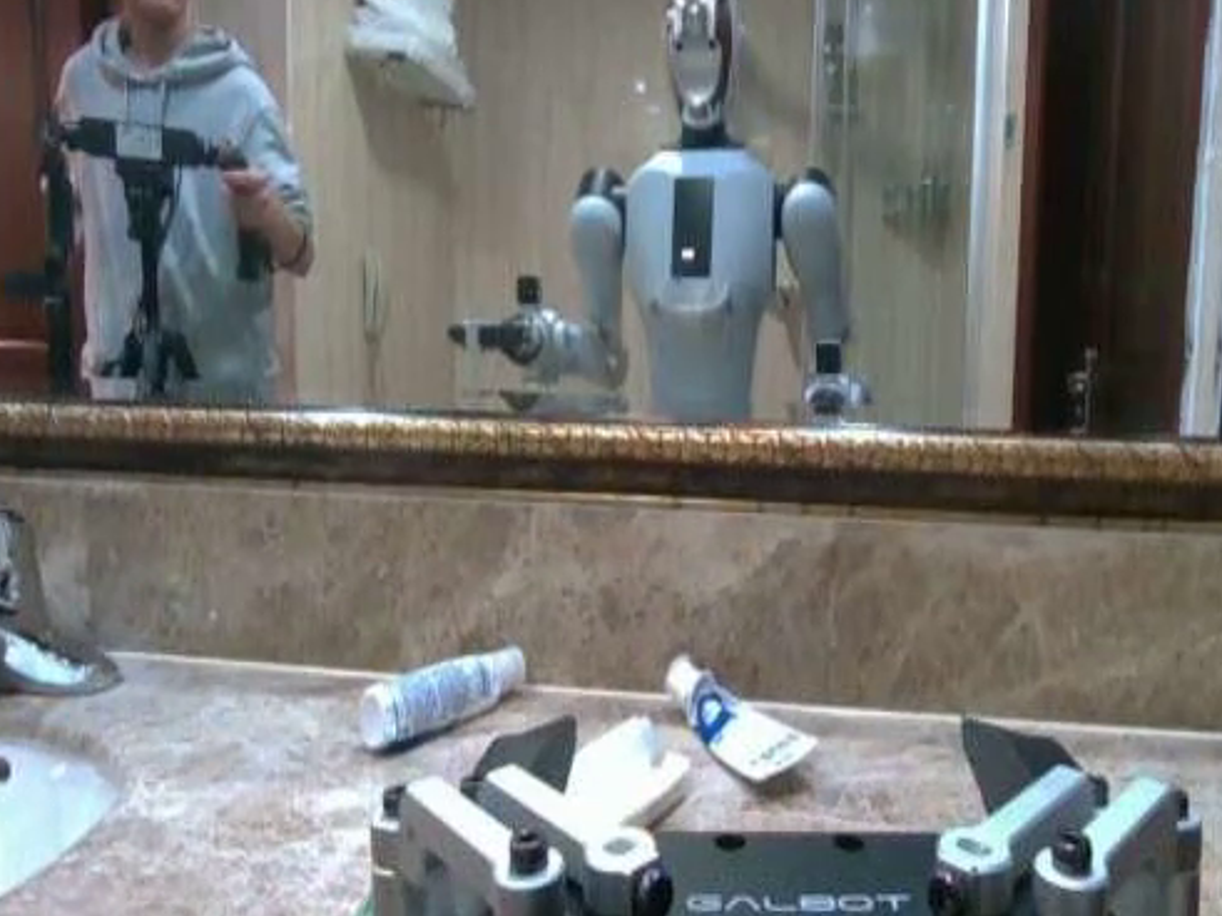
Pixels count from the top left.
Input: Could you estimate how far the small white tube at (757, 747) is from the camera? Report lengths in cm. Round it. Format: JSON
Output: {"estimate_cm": 58}
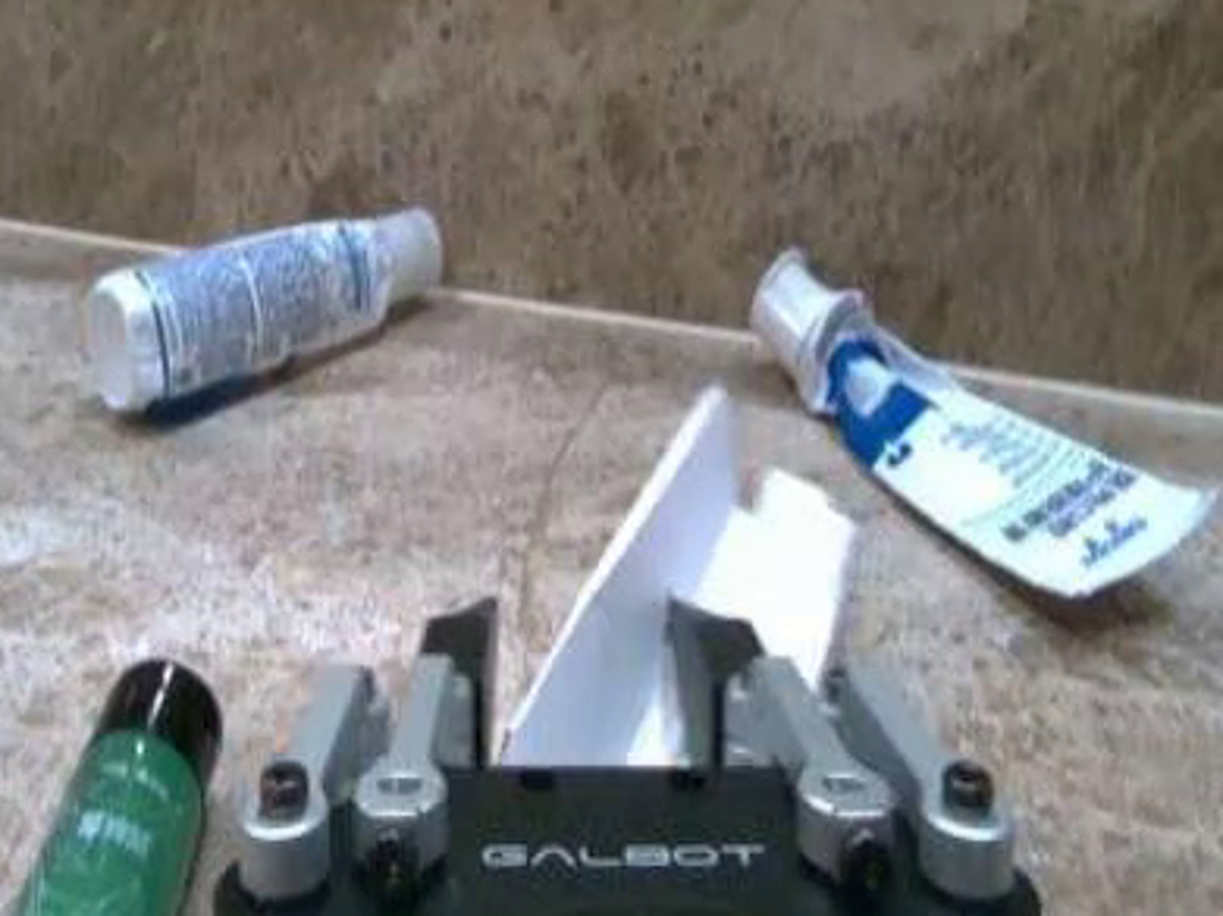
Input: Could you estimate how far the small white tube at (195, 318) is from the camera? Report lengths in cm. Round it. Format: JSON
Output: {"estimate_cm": 33}
